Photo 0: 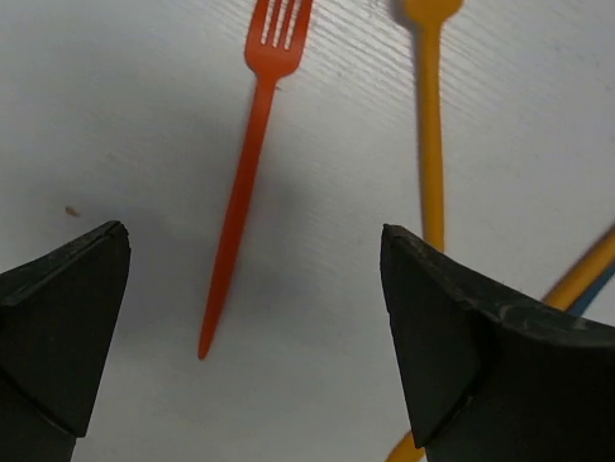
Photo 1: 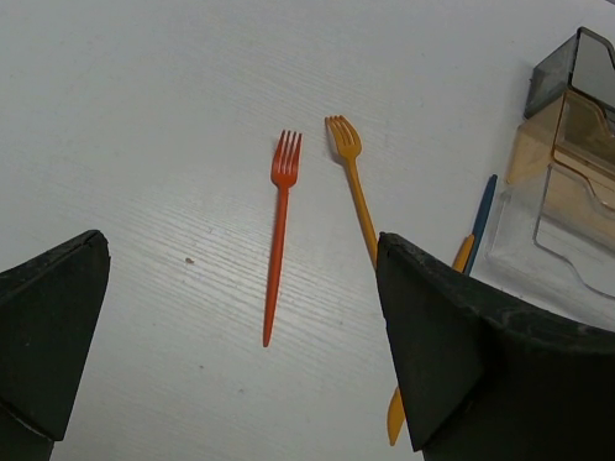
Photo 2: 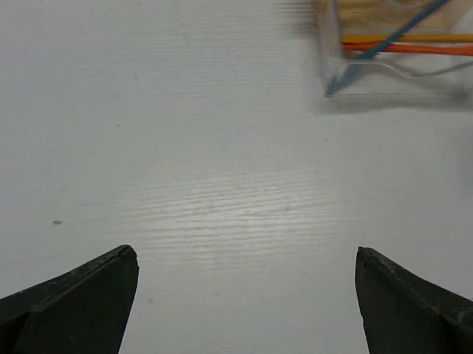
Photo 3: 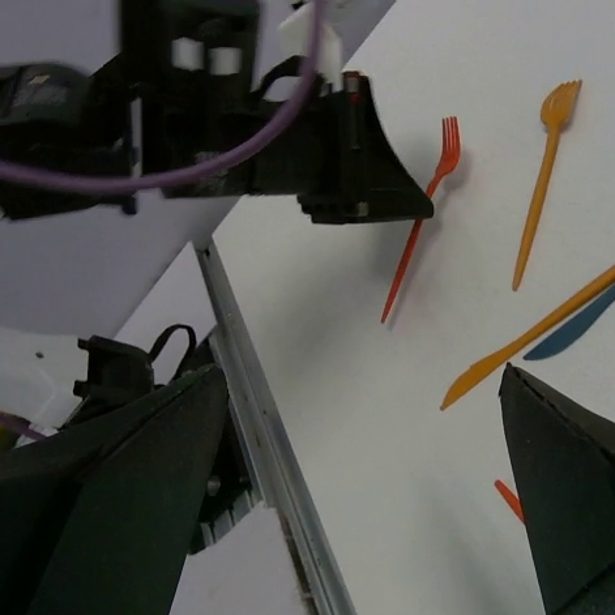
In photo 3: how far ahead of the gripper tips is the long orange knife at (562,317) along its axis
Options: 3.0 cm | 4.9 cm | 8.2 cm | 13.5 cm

13.5 cm

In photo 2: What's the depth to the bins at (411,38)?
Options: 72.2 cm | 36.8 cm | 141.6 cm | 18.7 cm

36.8 cm

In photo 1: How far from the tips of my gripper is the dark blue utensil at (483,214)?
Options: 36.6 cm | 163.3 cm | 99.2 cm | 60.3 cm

36.6 cm

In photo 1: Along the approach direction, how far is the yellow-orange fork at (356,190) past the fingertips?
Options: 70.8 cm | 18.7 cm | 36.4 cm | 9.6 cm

18.7 cm

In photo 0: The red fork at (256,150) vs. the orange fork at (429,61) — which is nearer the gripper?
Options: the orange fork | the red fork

the red fork

